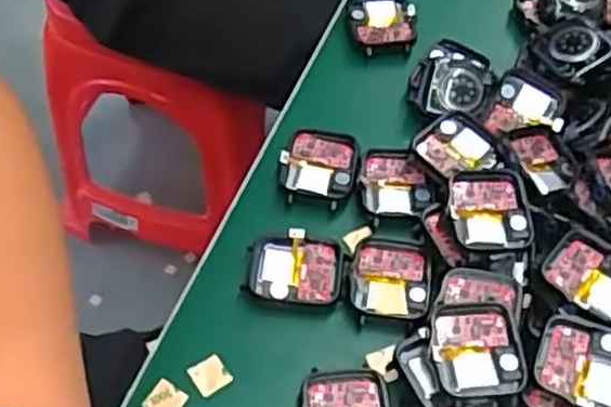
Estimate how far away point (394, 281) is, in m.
0.368
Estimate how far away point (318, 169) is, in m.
0.402
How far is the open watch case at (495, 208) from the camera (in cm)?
37.1
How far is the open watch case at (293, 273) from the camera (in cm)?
37.4
